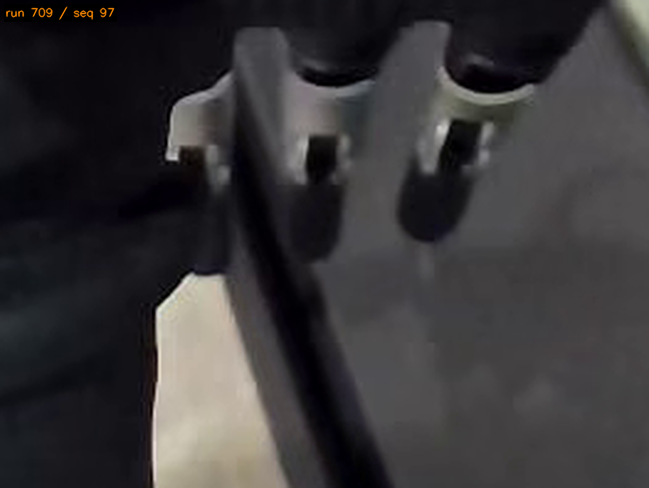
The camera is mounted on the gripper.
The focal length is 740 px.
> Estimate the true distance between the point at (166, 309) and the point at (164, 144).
about 239mm
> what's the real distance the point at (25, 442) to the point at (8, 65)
about 30mm
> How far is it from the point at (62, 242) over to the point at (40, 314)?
about 6mm
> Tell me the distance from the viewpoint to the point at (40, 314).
about 54mm
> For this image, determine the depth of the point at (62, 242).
about 55mm
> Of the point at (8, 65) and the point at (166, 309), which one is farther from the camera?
the point at (166, 309)
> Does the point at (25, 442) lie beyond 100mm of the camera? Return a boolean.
false
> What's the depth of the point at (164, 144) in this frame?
about 63mm
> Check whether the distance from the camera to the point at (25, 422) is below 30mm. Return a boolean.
false
